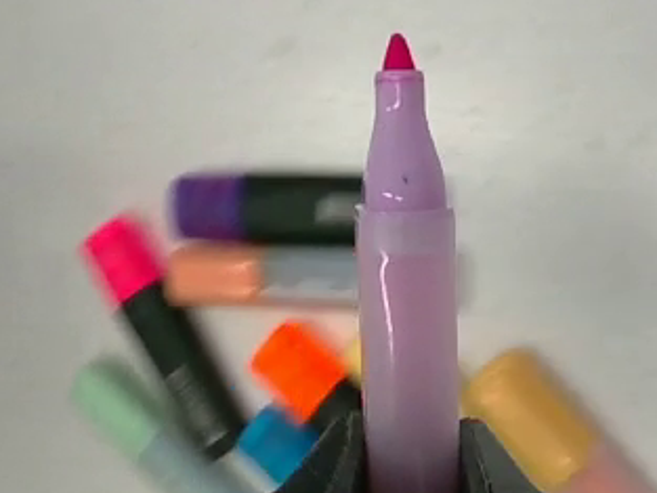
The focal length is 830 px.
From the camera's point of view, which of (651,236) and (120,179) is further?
(120,179)

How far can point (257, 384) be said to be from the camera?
33.0 centimetres

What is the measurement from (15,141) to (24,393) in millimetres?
115

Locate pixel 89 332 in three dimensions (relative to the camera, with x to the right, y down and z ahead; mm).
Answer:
(-104, 38, 374)

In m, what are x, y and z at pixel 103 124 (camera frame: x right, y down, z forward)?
(-0.094, -0.051, 0.366)

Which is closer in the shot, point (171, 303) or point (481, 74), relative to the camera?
point (481, 74)

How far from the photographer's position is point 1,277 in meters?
0.400

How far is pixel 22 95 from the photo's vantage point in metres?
0.389

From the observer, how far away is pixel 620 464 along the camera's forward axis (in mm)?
254

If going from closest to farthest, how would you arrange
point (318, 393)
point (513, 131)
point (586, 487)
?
point (586, 487)
point (513, 131)
point (318, 393)

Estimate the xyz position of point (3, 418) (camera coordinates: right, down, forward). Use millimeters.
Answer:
(-153, 82, 404)

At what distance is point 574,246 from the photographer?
26.6 centimetres

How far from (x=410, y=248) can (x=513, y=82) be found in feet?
0.565

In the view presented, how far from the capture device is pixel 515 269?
0.905 feet

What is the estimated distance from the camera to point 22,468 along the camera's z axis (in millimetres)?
398

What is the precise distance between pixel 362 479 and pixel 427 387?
1.6cm

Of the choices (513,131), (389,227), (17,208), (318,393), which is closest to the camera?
(389,227)

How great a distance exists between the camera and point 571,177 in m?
0.265

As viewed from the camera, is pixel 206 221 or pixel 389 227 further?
pixel 206 221

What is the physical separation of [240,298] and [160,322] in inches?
1.58

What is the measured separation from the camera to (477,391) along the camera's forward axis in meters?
0.268

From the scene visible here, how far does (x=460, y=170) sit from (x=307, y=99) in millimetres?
67

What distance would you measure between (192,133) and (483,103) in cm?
12.3
